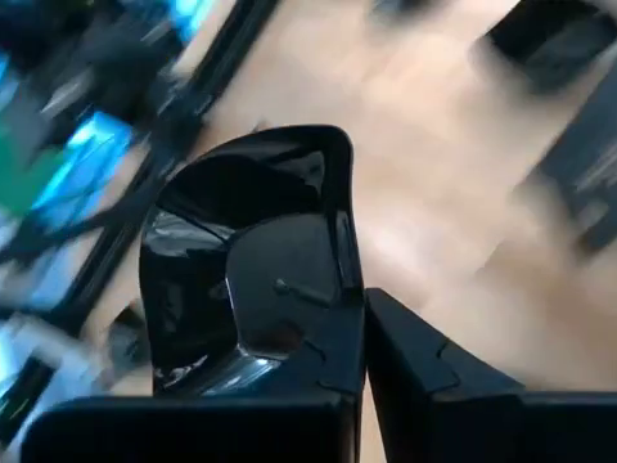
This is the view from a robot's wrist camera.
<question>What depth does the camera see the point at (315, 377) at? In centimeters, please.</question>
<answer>6.2 centimeters</answer>
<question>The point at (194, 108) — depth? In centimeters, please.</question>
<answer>62.4 centimeters</answer>
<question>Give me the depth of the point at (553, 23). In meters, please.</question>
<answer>0.322 meters</answer>
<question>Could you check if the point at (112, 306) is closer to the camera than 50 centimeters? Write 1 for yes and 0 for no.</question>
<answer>0</answer>
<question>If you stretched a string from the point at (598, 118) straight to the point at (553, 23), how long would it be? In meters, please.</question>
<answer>0.218 meters</answer>
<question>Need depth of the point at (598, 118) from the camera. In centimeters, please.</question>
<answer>16.0 centimeters</answer>
